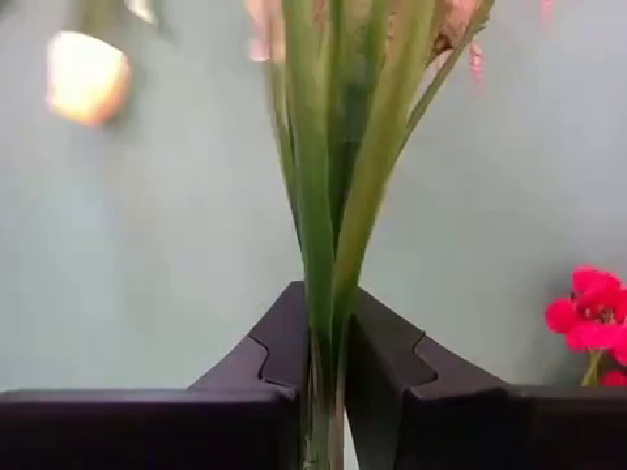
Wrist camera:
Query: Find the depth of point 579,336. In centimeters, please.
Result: ~16.2 centimeters.
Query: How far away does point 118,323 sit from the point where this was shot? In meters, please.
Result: ~0.234 meters.
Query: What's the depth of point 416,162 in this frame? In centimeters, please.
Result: ~20.8 centimeters.
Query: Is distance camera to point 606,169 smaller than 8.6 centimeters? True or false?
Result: False.
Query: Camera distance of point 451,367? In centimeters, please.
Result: ~6.7 centimeters.
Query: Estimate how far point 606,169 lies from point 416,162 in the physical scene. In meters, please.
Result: ~0.082 meters.
